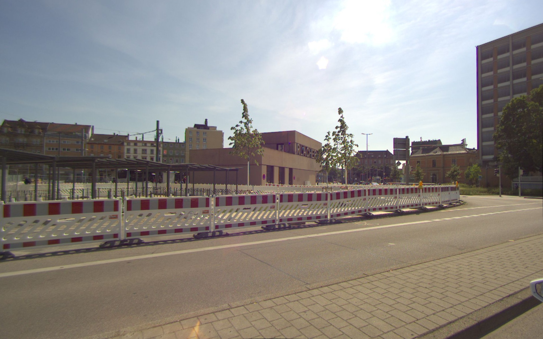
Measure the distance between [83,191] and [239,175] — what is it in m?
13.0

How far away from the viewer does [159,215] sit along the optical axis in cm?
1242

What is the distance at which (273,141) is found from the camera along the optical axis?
36598 millimetres

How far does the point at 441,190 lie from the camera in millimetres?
15654

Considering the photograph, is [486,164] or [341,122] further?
[486,164]

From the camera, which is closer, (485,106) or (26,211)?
(26,211)

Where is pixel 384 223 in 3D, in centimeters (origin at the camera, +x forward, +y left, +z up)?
(900, -359, -162)

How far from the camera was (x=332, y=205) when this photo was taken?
1508 cm

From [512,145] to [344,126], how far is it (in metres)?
46.7

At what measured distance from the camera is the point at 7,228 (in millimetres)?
7825

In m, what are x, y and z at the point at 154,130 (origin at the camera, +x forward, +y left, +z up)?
(27.42, 11.70, 3.91)

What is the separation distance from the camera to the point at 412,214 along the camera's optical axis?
11.5 m

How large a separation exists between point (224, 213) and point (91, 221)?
5050 millimetres

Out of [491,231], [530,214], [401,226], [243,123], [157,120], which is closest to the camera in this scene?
[491,231]

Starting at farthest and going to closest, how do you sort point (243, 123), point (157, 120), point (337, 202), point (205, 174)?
point (205, 174), point (157, 120), point (337, 202), point (243, 123)

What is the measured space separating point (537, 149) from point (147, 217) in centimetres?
5636

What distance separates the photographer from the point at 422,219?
9796mm

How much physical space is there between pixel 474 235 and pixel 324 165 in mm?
16780

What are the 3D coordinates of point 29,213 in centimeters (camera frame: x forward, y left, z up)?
(575, 505, -83)

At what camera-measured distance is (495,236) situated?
672 centimetres

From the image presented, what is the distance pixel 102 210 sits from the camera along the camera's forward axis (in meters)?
6.58

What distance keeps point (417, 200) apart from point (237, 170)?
1798 centimetres

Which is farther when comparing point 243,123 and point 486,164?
point 486,164
